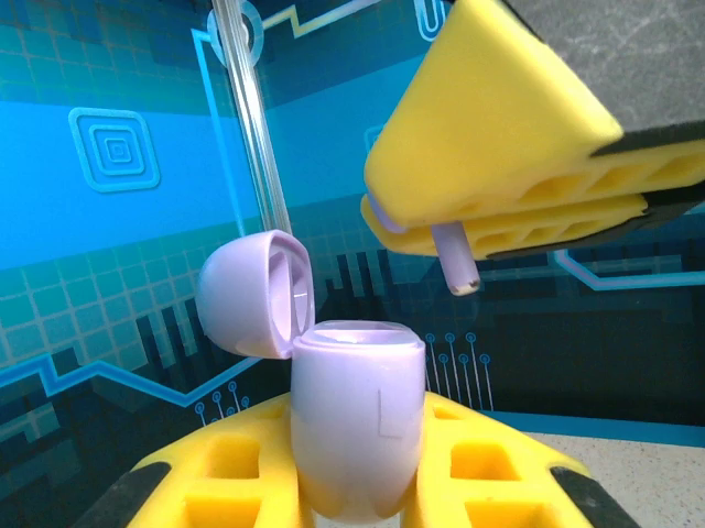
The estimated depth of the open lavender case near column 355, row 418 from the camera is 6.0 cm.
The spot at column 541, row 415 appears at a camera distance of 69.2 cm.
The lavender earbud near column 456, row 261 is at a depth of 8.2 cm.
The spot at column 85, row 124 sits 56.9 cm from the camera.
